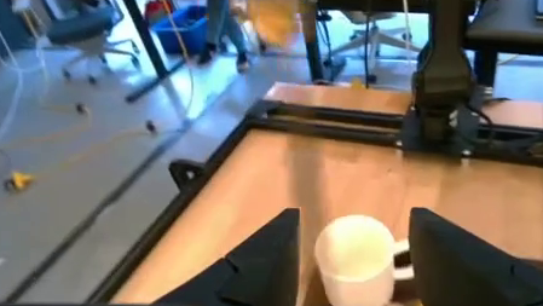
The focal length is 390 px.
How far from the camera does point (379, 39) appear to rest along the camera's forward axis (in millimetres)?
2428

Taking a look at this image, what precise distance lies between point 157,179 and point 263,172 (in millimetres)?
1599

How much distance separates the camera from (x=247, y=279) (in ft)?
0.215

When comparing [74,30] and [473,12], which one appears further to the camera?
[74,30]

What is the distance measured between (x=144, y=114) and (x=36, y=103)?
1088mm

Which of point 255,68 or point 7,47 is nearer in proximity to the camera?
point 255,68

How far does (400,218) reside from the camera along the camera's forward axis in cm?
54.6

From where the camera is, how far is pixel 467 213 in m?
0.524

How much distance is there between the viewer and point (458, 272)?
0.232 ft

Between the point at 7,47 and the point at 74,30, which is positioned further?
the point at 7,47

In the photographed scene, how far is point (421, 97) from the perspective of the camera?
0.575 m

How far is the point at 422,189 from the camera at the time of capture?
0.579 m

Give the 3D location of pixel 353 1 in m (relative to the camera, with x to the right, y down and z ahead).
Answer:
(0.197, -0.359, 0.917)

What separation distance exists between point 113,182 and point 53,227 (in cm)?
35.9

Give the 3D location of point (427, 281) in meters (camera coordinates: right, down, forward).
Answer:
(0.036, 0.029, 0.086)

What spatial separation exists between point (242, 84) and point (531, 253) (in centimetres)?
249.9

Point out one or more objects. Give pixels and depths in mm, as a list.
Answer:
- mug (356,265): 446 mm

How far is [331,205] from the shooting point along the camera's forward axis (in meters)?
0.598
